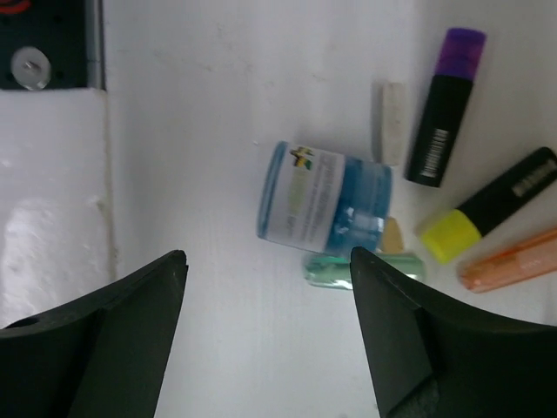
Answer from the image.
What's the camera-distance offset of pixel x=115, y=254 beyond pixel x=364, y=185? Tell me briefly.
About 7.4 centimetres.
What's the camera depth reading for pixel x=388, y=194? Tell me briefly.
Roughly 19.3 centimetres from the viewpoint.
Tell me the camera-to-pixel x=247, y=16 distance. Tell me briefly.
I'd estimate 24.6 centimetres.
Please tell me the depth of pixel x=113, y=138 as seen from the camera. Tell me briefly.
Maybe 26.1 centimetres.
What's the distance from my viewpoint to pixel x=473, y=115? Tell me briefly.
Roughly 23.9 centimetres from the viewpoint.
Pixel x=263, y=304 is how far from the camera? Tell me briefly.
It's 26.2 centimetres away.
